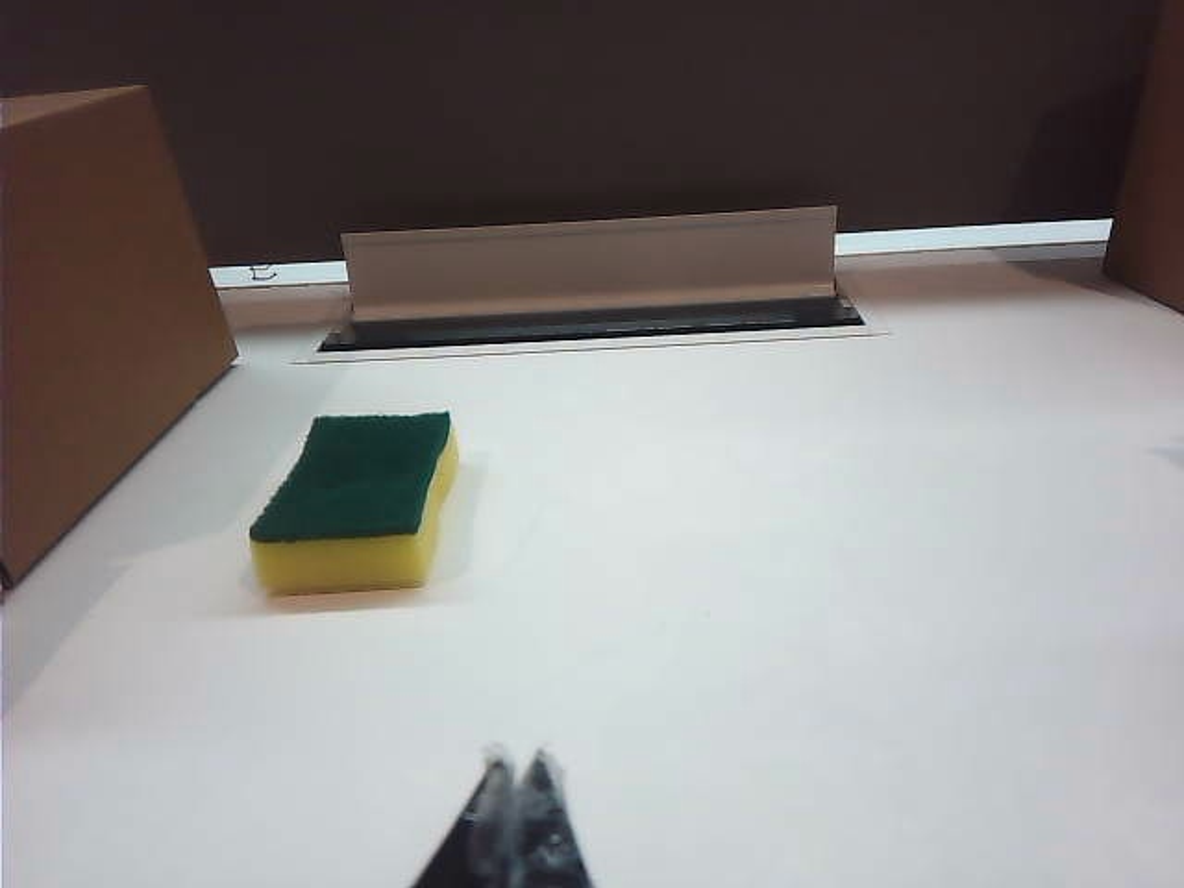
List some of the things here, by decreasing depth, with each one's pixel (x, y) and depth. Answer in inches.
- brown cardboard box: [113, 326], 17.3 in
- green and yellow sponge: [361, 502], 14.2 in

